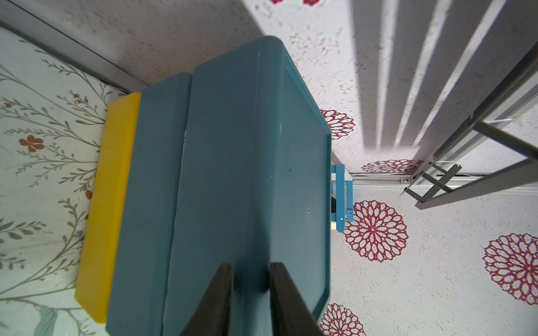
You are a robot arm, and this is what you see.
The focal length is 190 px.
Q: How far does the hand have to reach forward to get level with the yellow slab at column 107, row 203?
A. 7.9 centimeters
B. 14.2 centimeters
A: A.
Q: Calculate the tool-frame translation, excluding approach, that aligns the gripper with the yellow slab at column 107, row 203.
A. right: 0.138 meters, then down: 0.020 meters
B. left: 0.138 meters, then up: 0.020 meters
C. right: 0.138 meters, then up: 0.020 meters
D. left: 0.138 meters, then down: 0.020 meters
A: D.
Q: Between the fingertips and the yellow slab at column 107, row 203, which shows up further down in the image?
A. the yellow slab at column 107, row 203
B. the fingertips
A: B.
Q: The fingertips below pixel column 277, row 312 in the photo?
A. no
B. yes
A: A.
